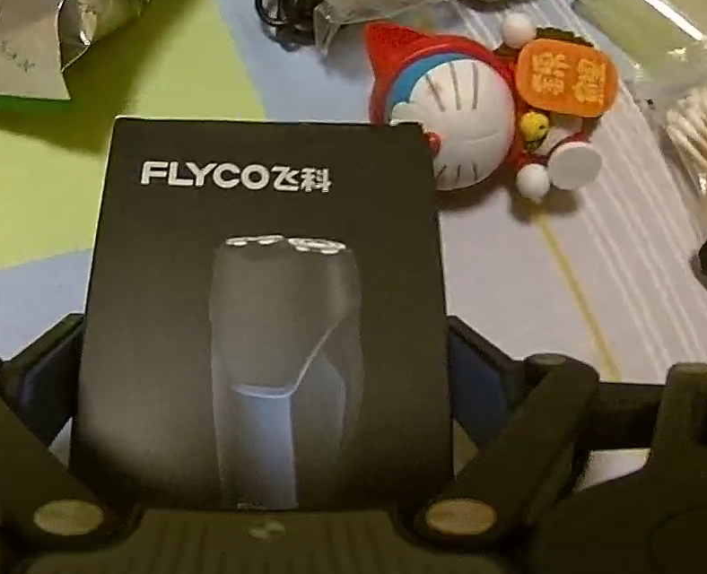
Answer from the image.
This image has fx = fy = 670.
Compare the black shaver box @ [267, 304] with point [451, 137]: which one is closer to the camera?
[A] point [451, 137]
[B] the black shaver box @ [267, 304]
[B] the black shaver box @ [267, 304]
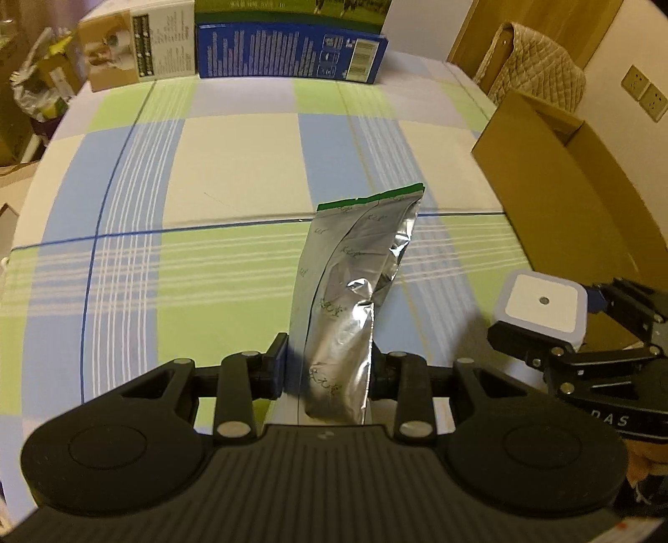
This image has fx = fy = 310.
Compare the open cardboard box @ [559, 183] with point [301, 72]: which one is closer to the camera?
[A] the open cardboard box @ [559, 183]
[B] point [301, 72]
[A] the open cardboard box @ [559, 183]
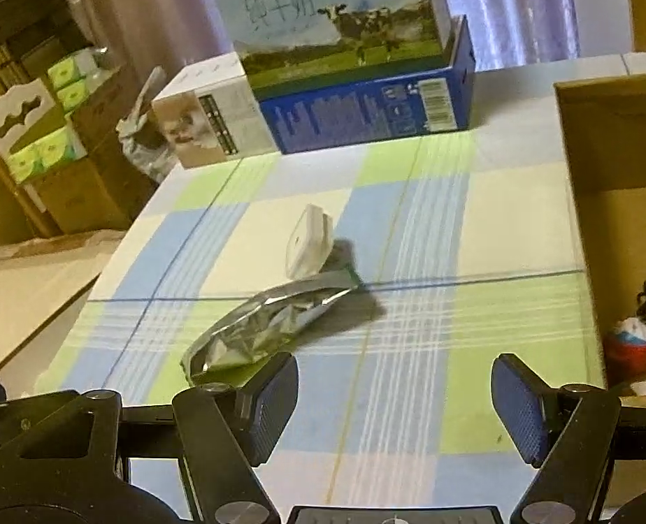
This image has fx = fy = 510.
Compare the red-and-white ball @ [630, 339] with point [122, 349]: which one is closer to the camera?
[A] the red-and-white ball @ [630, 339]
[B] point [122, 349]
[A] the red-and-white ball @ [630, 339]
